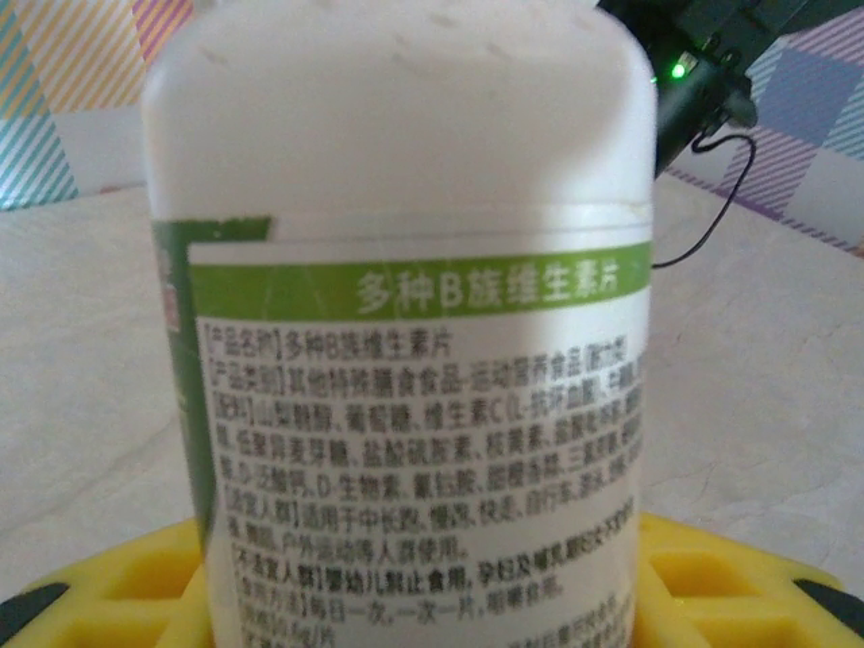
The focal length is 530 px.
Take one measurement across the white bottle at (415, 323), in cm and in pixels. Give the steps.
True size ≈ 4.9 cm
Opposite edges: (169, 323), (645, 323)
Apparent size = 645 - 169 = 476 px
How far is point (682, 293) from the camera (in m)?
0.483
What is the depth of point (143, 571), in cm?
6.9
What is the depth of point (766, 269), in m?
0.531
